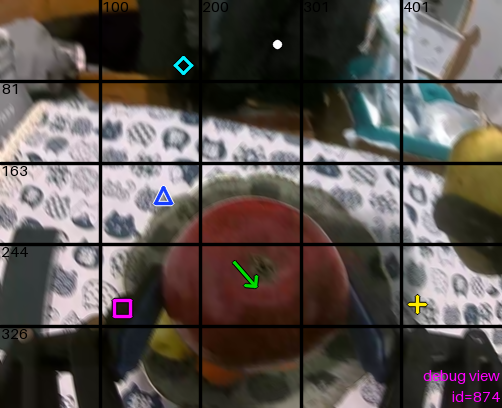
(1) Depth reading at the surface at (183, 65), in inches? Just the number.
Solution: 20.7
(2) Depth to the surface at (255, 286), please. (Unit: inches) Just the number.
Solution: 3.1
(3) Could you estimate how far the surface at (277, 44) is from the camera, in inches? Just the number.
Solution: 20.5
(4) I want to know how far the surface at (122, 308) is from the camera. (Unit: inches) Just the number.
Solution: 3.1
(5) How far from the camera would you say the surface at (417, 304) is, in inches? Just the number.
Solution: 10.1
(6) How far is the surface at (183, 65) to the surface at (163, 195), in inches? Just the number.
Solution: 14.3
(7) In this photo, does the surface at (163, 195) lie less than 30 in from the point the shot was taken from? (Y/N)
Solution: Y
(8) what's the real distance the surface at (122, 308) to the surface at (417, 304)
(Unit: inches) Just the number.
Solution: 12.1
